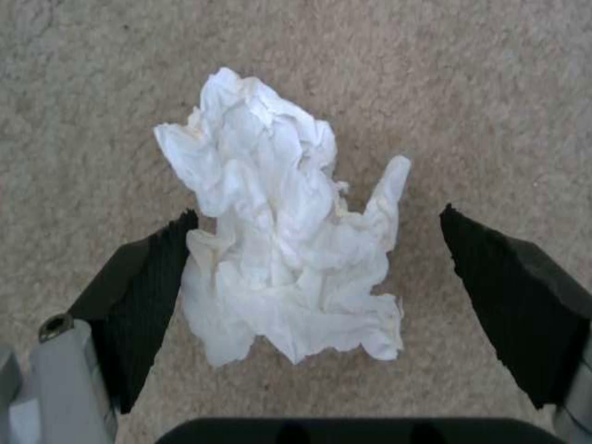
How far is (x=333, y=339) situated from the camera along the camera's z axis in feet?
0.35

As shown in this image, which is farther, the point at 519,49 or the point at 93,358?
the point at 519,49

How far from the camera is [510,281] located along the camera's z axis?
3.39 inches

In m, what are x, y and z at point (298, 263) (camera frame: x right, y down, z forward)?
(0.001, 0.011, 0.106)

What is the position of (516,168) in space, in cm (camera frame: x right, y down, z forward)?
(10.0, -1.8, 13.6)

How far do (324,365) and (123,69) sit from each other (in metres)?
0.14

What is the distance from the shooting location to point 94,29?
0.15 metres

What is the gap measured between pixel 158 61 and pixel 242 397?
124 millimetres

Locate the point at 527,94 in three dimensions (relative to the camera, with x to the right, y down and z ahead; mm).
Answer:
(108, -44, 140)

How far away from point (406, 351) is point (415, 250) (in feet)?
0.11

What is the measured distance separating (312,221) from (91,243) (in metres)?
0.10

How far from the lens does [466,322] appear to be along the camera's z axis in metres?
0.13

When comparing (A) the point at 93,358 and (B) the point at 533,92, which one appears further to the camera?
(B) the point at 533,92

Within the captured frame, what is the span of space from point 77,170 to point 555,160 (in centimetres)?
22.2

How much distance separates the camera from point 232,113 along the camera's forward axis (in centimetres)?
11.3

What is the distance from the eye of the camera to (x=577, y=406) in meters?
0.07

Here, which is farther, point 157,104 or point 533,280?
point 157,104

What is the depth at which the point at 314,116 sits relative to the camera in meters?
0.14

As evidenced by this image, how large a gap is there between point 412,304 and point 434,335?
1.3 cm

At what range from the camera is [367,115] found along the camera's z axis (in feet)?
0.46

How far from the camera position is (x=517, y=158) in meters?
0.14
